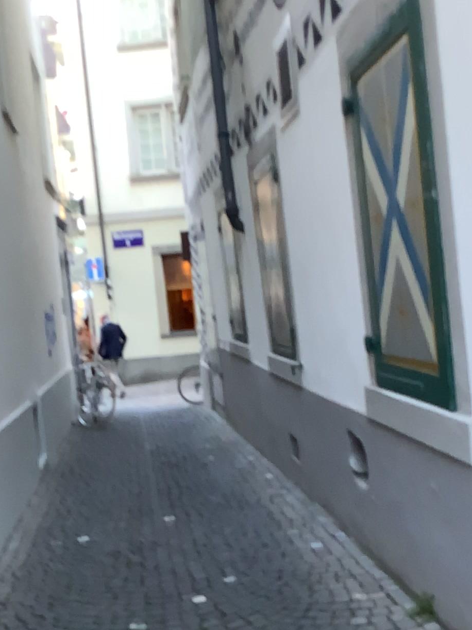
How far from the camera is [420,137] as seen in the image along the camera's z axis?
3020 mm

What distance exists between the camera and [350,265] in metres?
4.07

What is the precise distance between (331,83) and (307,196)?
884 mm

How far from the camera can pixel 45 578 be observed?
436 centimetres

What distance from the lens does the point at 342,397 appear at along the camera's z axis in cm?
432

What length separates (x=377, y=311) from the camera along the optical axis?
3.81 metres

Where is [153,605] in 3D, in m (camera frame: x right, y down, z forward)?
(-0.39, 1.38, 3.85)

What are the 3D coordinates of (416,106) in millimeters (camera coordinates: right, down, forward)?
(654, -753, 3014)

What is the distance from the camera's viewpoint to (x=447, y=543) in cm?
314

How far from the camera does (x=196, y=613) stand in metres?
3.71

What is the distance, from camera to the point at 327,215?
14.7 ft

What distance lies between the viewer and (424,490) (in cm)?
338

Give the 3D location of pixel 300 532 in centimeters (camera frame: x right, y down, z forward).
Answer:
(38, 128, 480)
